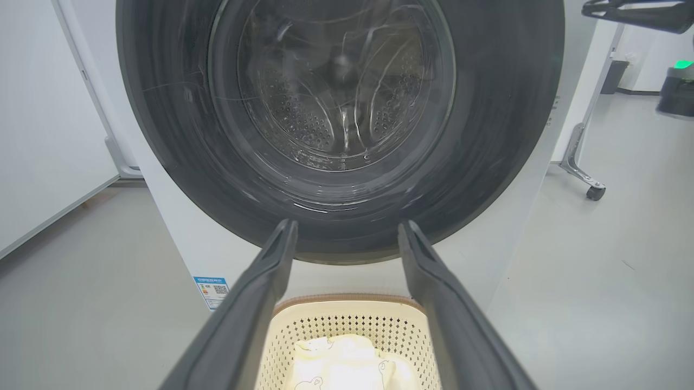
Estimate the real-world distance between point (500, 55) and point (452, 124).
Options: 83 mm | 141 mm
83 mm
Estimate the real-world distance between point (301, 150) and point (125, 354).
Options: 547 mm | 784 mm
547 mm
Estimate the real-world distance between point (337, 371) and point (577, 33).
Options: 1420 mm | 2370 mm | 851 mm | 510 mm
510 mm
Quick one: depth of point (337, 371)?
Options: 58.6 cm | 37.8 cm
37.8 cm
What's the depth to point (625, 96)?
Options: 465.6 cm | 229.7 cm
229.7 cm
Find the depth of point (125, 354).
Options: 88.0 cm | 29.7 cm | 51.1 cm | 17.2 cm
51.1 cm
